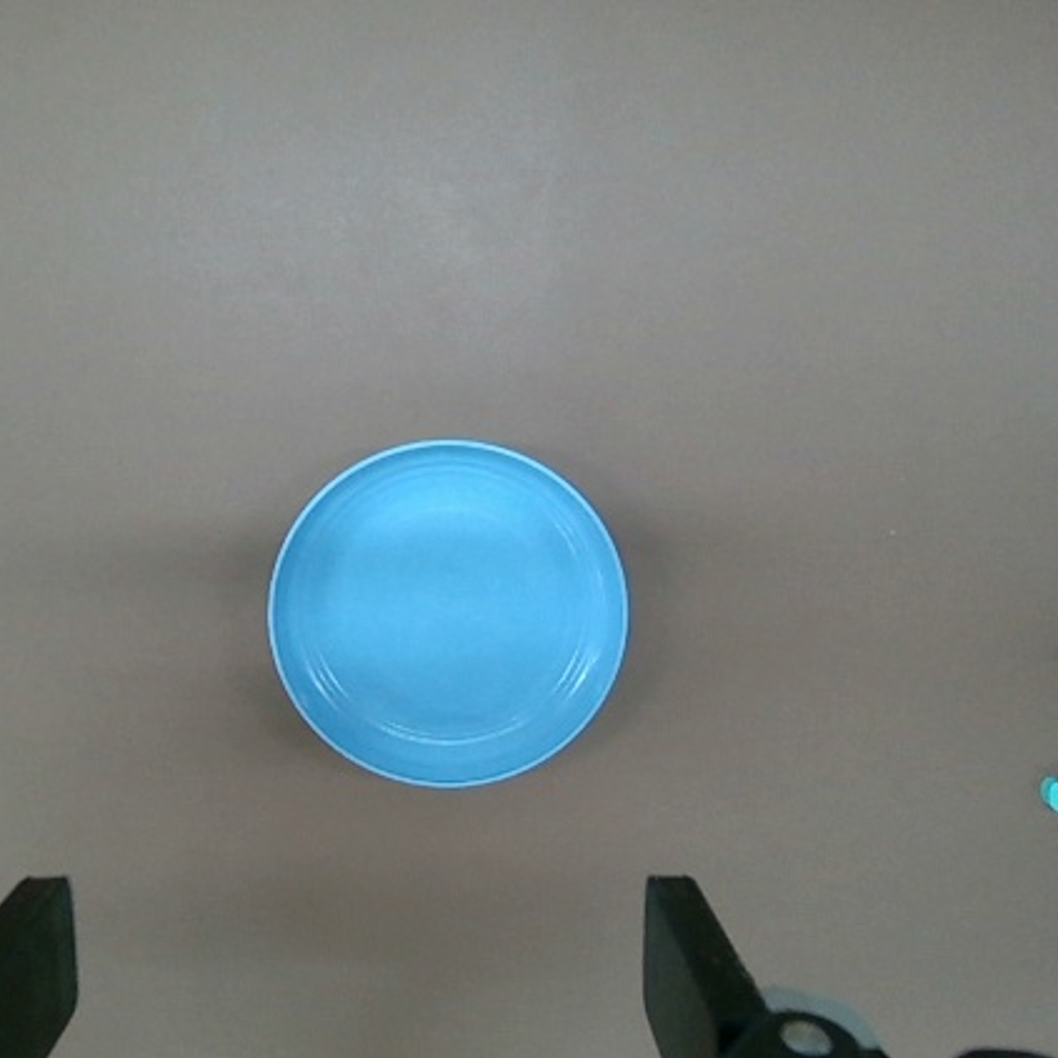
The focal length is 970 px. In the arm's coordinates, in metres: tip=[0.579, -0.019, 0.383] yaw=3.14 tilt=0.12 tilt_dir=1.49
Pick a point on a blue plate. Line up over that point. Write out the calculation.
Blue plate: at (446, 584)
Going straight down, the gripper lands at: (410, 500)
Error right in the image ≈ 0.019 m
Error up in the image ≈ -0.048 m
Image right, in the arm's axes = (cos(yaw), sin(yaw)) = (cos(3.14), sin(3.14)) = (-1.000, 0.002)
Image up, in the arm's axes = (-sin(yaw), cos(yaw)) = (-0.002, -1.000)
Move = error right · image right + error up · image up = 0.019 · (-1.000, 0.002) + (-0.048) · (-0.002, -1.000) = (-0.019, 0.048) m
Target = tip + move = (0.579, -0.019) + (-0.019, 0.048) = (0.560, 0.029) m
Distance to move = √((-0.019)² + 0.048²) = 0.052 m
Already lined up (within 0.02 m)? 0.052 ≥ 0.02, so no
